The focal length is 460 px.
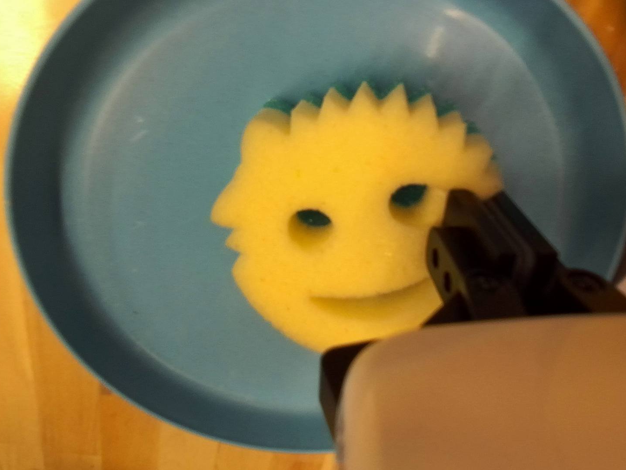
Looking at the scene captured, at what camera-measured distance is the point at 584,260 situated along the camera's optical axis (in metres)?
0.215

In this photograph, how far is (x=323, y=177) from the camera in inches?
5.85

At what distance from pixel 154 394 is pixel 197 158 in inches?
4.96

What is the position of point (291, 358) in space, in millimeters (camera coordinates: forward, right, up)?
(248, -12, -66)

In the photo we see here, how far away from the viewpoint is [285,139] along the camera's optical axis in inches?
5.66

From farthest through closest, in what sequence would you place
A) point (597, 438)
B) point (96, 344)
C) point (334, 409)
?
point (96, 344), point (334, 409), point (597, 438)

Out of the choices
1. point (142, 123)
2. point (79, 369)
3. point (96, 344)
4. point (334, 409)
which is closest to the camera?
point (334, 409)

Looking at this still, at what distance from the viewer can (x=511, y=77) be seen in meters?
0.180

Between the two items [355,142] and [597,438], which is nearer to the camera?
[597,438]

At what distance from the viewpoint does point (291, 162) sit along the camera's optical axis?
147 mm

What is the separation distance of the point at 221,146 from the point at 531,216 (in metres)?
0.141

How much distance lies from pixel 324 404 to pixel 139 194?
13.2 centimetres

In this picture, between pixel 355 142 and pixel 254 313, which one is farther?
pixel 254 313

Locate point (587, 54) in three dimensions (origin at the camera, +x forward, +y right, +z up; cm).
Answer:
(15.9, 9.2, 6.1)

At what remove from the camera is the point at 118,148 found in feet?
0.594

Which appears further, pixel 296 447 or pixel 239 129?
pixel 296 447

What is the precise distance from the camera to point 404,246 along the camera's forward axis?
0.523 ft

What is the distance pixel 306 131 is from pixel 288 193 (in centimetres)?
2.1

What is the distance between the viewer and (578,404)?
0.220ft

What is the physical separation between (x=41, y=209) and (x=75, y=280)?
3.9cm

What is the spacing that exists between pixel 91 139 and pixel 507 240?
154mm

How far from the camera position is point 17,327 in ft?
0.743

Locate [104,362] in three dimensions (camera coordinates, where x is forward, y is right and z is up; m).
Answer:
(0.215, -0.099, -0.061)
